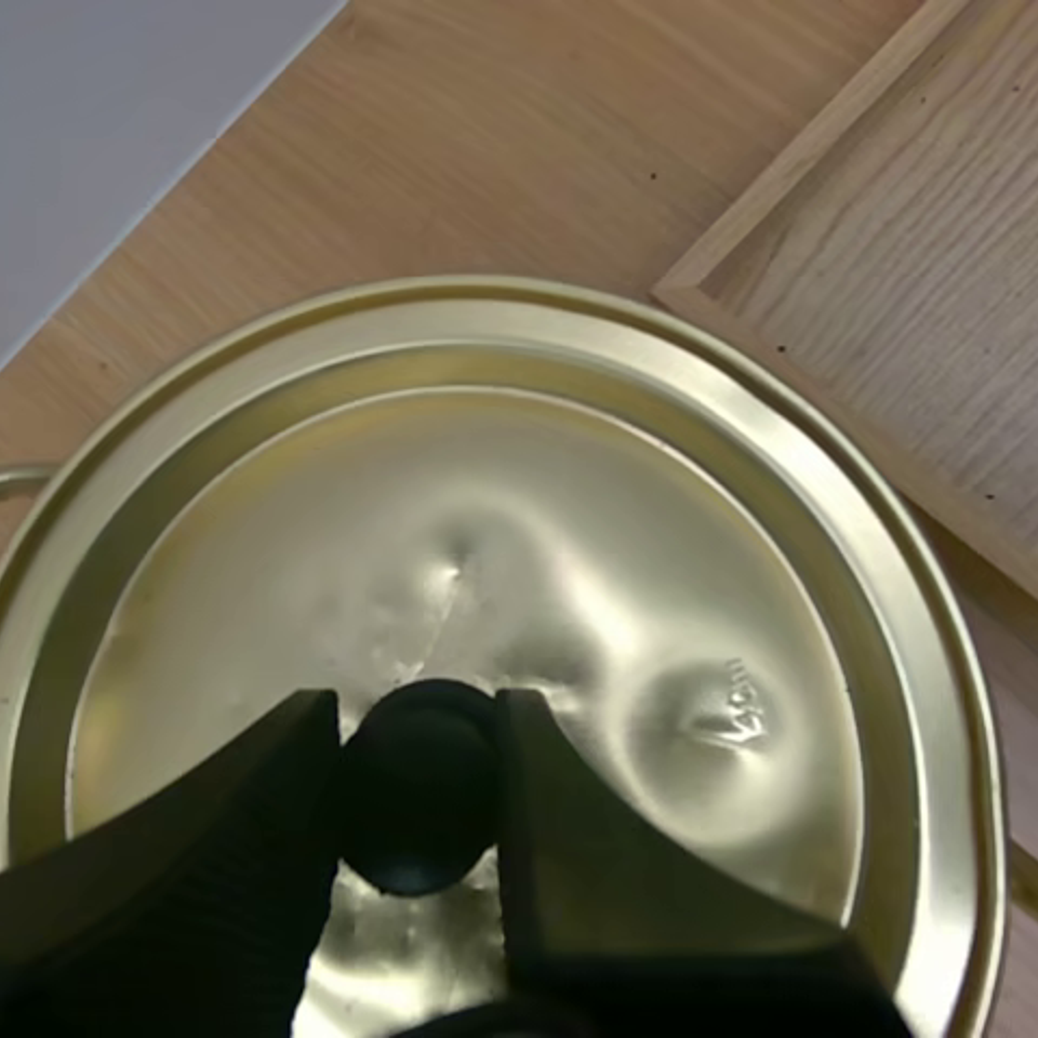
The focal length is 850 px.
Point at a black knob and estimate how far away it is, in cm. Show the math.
Pixel: (416, 796)
Edge pixels: (419, 682), (419, 896)
Apparent size = 896 - 682 = 214 px
Real size ≈ 2.9 cm
Depth = focal length × real size / apparent size = 850 × 2.9 / 214 = 11.5 cm
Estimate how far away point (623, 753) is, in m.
0.140
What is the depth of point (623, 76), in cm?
24.4
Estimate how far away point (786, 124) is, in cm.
23.2
